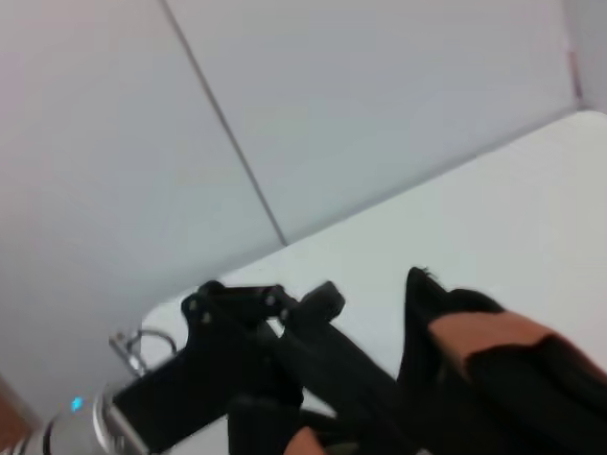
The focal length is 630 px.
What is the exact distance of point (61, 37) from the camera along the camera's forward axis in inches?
24.84

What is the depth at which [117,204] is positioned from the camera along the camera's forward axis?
2.352 feet

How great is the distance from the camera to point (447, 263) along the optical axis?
1.990ft

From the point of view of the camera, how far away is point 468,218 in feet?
2.154

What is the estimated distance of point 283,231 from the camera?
76.8cm

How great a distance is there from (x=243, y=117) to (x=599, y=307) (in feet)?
1.328

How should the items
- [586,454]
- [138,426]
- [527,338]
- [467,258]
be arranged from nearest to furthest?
[586,454]
[527,338]
[138,426]
[467,258]

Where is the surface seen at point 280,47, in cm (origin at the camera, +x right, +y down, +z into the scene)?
(-2.4, -19.0, 67.4)

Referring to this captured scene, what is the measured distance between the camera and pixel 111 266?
2.463 feet

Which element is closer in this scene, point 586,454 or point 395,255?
point 586,454

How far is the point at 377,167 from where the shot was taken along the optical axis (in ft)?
2.474

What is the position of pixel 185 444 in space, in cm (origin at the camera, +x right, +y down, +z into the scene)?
(-10.0, 18.3, 53.8)

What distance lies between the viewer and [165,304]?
74.6 cm

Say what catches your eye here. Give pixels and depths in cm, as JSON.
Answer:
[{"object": "bag", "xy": [517, 391], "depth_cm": 24.0}]

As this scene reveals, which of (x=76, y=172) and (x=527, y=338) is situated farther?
(x=76, y=172)

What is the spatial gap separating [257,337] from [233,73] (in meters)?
0.424

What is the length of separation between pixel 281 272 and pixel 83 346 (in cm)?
28.1

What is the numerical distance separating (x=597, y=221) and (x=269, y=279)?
0.338 metres
